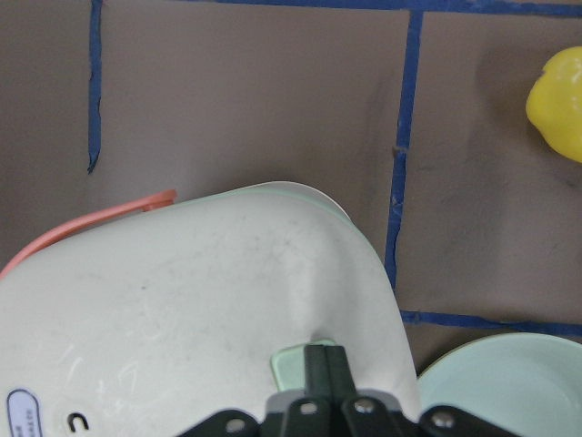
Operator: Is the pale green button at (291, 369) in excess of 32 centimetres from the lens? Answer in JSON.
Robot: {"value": false}
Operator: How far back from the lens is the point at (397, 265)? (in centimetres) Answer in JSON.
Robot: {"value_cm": 33.6}
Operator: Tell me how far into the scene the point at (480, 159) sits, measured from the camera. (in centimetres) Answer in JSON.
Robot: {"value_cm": 32.1}
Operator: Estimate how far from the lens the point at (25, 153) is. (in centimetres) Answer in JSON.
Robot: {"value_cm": 34.3}
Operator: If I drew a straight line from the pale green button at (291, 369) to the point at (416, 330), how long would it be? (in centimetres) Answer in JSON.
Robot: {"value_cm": 21.7}
